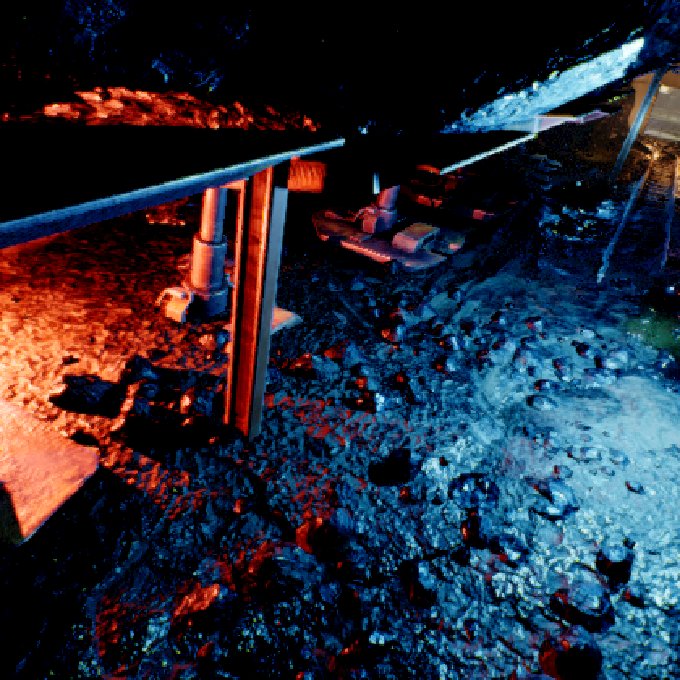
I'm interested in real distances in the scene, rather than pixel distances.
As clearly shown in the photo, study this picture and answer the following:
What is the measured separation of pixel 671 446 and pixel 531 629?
2.30 metres

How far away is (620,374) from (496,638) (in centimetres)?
337

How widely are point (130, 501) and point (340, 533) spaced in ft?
3.92

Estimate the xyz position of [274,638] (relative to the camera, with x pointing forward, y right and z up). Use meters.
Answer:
(2.68, -0.30, -1.46)

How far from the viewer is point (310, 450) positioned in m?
3.65

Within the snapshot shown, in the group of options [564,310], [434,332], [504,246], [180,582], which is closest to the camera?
[180,582]

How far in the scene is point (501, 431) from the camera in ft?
13.6

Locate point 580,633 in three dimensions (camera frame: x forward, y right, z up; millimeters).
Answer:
(2594, 1244, -1511)

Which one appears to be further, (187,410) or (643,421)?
(643,421)

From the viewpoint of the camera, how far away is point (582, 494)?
3.56 meters

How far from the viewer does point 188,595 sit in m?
2.79

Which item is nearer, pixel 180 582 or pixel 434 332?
pixel 180 582

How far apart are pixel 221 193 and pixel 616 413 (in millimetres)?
3906

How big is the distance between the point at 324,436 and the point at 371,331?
1.63 meters

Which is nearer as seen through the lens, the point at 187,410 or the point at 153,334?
the point at 187,410

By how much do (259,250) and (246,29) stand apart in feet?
3.93

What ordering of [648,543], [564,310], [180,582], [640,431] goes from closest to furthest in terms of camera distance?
1. [180,582]
2. [648,543]
3. [640,431]
4. [564,310]

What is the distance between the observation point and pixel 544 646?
263 centimetres

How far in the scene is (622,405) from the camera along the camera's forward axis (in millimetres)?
4585

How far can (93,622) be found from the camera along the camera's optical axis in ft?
8.52

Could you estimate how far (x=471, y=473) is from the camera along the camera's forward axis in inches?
144

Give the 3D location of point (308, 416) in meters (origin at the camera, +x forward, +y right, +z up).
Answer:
(3.91, -0.21, -0.56)

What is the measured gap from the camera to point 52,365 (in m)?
4.16
